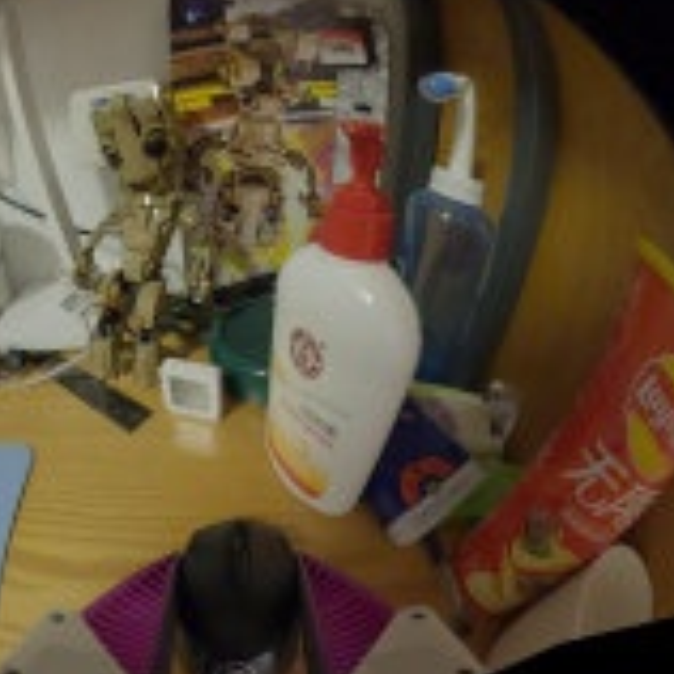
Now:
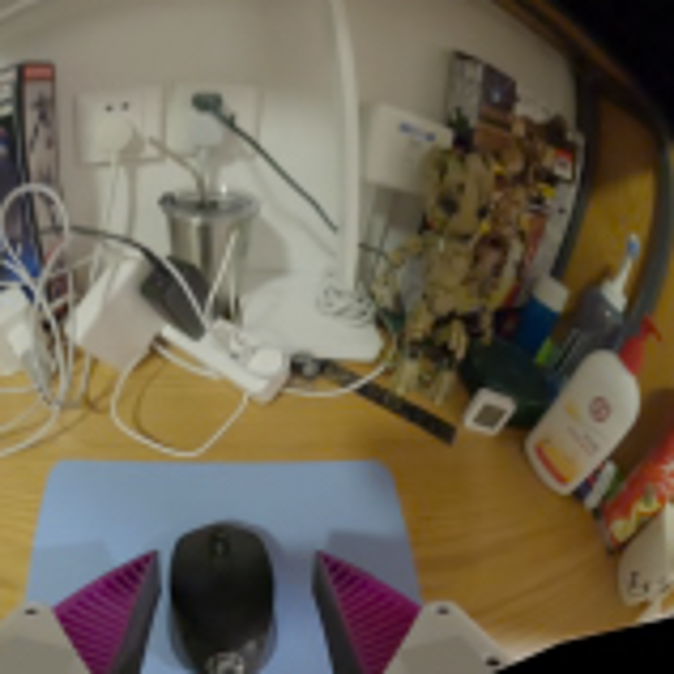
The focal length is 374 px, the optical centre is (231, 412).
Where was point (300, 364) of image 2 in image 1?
[4, 358]
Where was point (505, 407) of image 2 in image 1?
[206, 380]
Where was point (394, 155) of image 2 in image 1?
[95, 134]
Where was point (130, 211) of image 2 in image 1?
out of view
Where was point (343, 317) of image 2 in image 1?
[79, 308]
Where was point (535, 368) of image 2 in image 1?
hidden
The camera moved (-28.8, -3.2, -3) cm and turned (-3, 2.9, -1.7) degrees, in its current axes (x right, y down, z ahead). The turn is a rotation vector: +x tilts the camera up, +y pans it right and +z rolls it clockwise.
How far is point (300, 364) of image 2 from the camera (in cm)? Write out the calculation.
Same point in image 1: (4, 358)
Lens distortion: too large to triangulate
Depth by eye: about 32.2 cm
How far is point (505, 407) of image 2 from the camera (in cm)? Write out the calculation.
Same point in image 1: (206, 380)
Lens distortion: too large to triangulate
Depth by eye: about 28.1 cm
